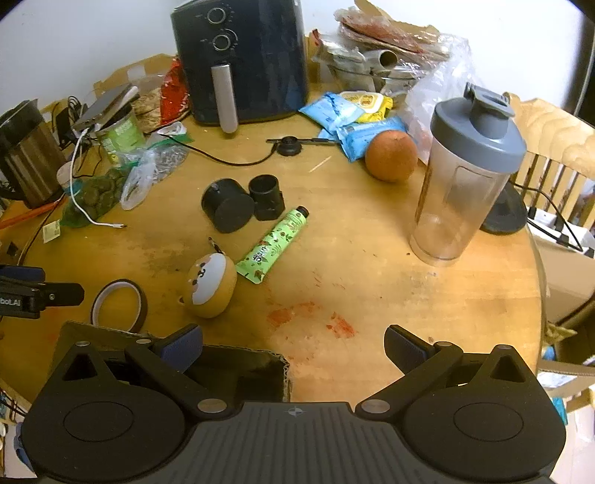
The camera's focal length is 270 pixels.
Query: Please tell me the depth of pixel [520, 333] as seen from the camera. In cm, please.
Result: 24
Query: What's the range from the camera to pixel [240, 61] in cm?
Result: 41
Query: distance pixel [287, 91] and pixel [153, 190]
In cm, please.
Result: 32
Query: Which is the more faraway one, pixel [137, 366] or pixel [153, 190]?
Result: pixel [153, 190]
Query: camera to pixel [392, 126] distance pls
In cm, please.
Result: 41
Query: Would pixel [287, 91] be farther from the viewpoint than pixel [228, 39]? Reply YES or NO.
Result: YES
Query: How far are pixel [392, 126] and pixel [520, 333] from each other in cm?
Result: 37
